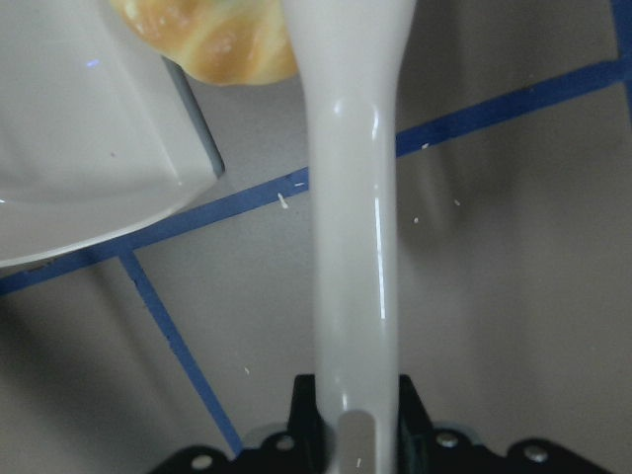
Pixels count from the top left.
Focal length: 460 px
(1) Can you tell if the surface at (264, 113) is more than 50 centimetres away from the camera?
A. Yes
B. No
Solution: B. No
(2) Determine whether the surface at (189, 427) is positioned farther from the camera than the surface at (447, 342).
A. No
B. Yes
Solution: B. Yes
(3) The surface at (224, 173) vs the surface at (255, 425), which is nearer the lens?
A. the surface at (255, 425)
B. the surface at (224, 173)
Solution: B. the surface at (224, 173)
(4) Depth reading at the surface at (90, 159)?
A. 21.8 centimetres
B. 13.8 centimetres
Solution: A. 21.8 centimetres
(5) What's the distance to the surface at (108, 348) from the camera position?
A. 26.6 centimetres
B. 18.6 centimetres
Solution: A. 26.6 centimetres
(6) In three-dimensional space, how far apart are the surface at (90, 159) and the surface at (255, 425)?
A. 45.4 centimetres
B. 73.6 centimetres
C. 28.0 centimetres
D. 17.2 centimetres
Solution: D. 17.2 centimetres
